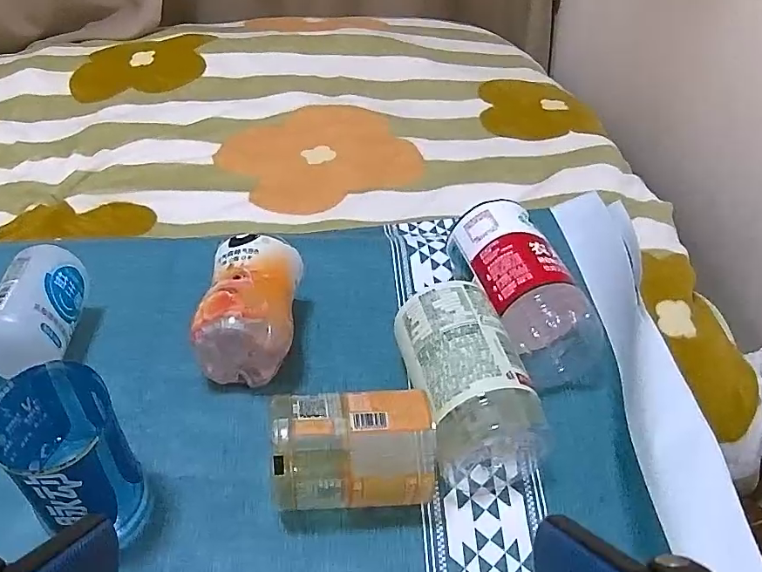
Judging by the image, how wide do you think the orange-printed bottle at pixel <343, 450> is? Roughly 7.5 centimeters.
